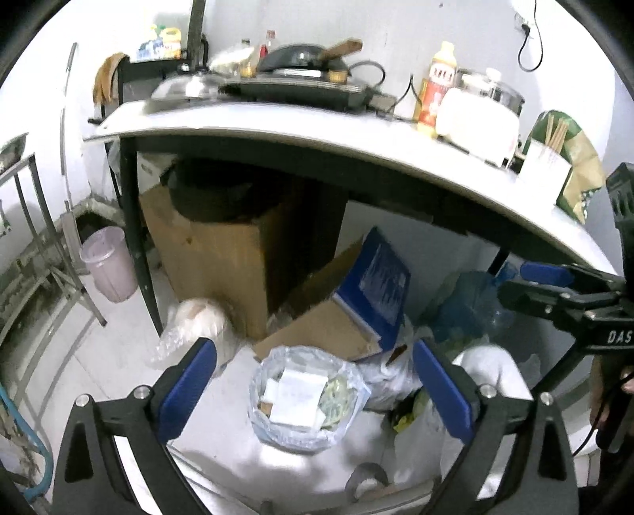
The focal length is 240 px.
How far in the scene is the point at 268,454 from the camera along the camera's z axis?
0.54 metres

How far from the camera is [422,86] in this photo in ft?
1.90

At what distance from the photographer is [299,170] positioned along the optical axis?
10.41 inches

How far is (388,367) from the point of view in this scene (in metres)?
0.53

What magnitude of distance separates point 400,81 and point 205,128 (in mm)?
742

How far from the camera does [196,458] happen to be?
0.48 meters

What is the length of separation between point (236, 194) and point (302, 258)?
1.377 feet

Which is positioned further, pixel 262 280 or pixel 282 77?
pixel 262 280

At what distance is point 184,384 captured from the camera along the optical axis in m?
0.08

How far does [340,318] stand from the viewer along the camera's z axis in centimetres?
45.4

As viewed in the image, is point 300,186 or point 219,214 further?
point 300,186

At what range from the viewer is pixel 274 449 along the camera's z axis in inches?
21.78

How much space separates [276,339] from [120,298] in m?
0.78

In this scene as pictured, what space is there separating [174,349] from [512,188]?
2.564 feet

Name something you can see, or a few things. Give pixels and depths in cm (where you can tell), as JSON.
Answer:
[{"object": "clear bag", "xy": [305, 400]}, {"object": "bagged roll", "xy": [202, 325], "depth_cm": 60.4}, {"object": "white table", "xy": [357, 139], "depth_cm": 23.4}, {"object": "blue box", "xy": [380, 281], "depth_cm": 53.0}, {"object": "pink bucket", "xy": [107, 262], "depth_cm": 68.4}, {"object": "brown cardboard box", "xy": [222, 258], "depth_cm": 58.3}]

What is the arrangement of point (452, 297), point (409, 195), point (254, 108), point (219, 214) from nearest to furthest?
point (409, 195), point (254, 108), point (219, 214), point (452, 297)

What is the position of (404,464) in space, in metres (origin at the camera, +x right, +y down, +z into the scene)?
(0.188, 0.399, 0.357)

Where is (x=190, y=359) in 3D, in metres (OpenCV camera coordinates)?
(-0.054, 0.038, 0.092)
